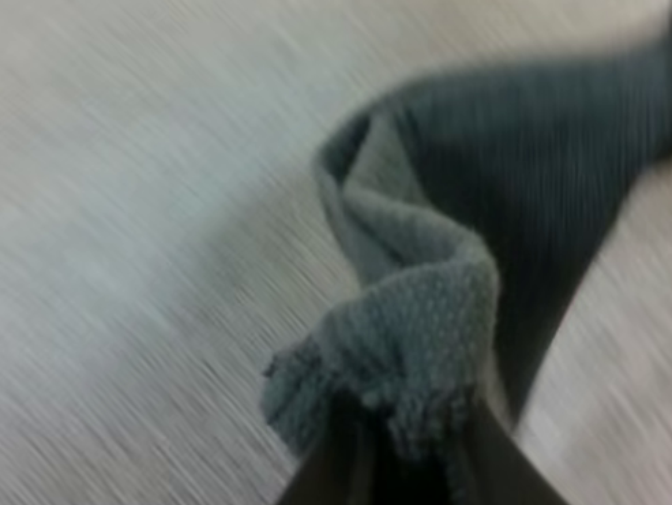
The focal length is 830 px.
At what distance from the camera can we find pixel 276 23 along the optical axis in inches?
12.63

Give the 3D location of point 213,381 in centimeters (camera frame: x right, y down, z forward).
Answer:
(-3.8, 4.0, 26.2)

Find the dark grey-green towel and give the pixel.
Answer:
[521,174]

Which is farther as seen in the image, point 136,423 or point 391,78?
point 391,78

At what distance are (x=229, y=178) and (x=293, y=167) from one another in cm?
2.3

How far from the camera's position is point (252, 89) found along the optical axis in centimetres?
30.9

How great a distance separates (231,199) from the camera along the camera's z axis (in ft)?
0.952

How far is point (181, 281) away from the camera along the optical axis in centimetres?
27.5

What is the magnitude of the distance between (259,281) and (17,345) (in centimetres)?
7.7

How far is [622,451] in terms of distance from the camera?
10.85 inches

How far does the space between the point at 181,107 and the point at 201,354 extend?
3.63 inches

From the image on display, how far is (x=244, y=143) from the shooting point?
300 millimetres

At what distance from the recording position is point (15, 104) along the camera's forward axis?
28.9 cm

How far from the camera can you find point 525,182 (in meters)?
0.208

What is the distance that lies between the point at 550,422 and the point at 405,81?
0.139 m

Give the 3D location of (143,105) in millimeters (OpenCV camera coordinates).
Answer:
(-68, -52, 298)

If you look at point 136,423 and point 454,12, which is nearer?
point 136,423
